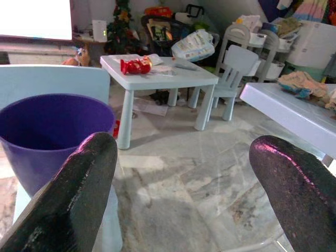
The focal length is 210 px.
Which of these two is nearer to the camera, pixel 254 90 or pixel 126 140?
pixel 254 90

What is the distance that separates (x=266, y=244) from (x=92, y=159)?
3.295 feet

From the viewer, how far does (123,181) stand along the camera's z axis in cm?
113.7

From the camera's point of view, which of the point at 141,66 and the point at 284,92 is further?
the point at 141,66

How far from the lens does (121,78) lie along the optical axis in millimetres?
1186

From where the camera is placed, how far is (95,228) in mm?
76

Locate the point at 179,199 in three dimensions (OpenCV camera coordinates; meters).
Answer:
(0.052, 0.384, 1.102)

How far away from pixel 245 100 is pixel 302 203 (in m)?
0.530

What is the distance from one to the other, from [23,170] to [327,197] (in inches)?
22.74

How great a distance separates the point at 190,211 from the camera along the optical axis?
105.0cm

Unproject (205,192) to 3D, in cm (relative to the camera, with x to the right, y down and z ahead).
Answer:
(19.7, 37.0, 116.8)

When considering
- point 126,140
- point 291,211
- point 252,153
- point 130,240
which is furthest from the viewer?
point 126,140

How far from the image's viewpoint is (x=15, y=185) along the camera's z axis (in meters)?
1.003

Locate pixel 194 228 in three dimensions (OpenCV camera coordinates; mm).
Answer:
(115, 477, 982)

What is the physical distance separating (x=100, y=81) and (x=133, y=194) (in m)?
0.597

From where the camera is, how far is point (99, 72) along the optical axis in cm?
76.4

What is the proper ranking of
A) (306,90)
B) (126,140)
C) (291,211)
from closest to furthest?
(291,211) < (306,90) < (126,140)

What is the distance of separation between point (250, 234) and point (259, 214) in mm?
146

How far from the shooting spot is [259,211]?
1120 millimetres

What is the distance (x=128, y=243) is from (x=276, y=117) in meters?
0.755

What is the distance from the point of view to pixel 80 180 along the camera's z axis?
0.210 ft

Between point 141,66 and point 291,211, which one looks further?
point 141,66

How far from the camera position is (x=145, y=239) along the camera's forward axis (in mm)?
899
